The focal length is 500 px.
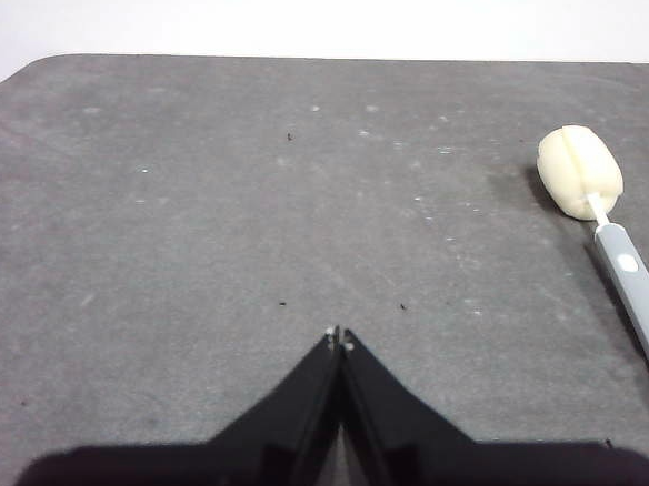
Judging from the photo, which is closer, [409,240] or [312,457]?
[312,457]

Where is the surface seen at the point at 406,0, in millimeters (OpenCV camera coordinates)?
(109, -324, 674)

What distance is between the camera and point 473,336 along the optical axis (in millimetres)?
284

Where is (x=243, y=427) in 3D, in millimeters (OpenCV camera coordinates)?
(-13, 31, 84)

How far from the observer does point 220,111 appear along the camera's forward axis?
549mm

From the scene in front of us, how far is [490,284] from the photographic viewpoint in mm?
322

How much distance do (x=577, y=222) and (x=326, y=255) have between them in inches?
7.89

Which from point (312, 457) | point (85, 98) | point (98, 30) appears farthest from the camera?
point (98, 30)

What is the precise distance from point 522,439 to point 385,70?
1.804 ft

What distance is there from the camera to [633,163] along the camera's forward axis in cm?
47.0

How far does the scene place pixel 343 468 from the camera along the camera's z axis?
0.222m

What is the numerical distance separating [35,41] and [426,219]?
0.610m

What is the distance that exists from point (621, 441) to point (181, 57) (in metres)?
0.672

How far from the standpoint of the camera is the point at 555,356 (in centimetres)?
27.3

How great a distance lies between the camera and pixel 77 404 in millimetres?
244

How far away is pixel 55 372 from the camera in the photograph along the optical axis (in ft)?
0.850

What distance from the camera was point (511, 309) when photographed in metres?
0.304

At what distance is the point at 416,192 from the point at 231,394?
0.779ft

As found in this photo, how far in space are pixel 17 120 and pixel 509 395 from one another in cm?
52.0

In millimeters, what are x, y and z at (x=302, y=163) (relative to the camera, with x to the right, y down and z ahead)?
(-19, -72, 455)

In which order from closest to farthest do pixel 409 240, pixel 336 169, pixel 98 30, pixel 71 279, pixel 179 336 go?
pixel 179 336 → pixel 71 279 → pixel 409 240 → pixel 336 169 → pixel 98 30

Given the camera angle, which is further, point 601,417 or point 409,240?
point 409,240

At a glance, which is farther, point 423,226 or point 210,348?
point 423,226
